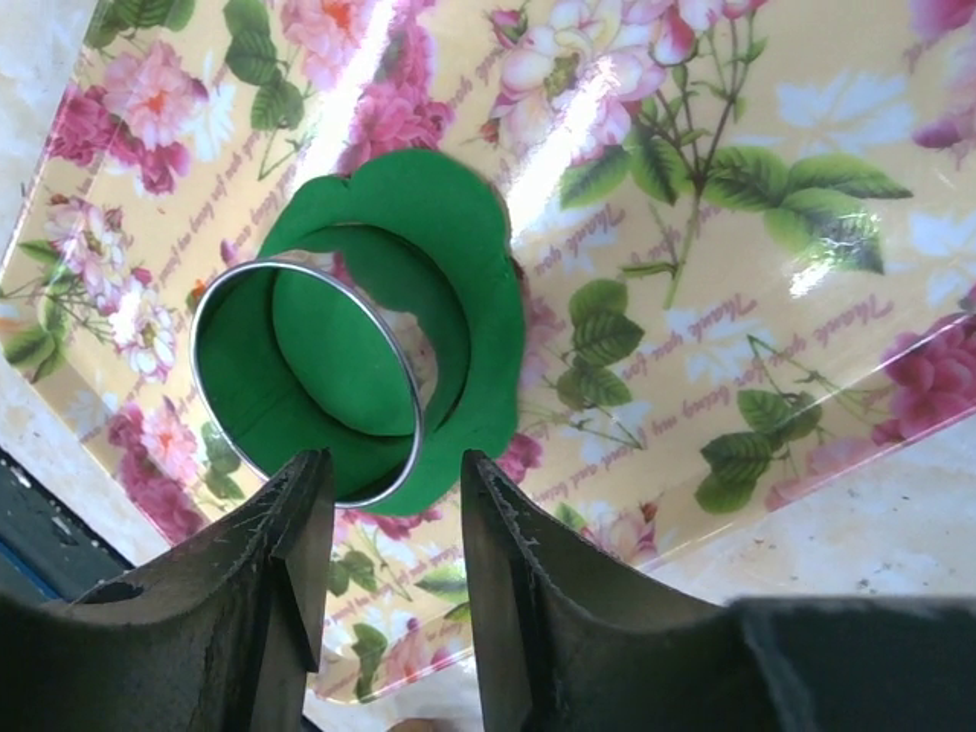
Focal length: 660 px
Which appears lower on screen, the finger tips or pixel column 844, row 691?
Pixel column 844, row 691.
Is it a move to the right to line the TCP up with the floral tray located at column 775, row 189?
Yes.
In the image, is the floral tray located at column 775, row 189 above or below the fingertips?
Above.
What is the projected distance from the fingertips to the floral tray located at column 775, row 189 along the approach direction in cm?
3.9 cm.
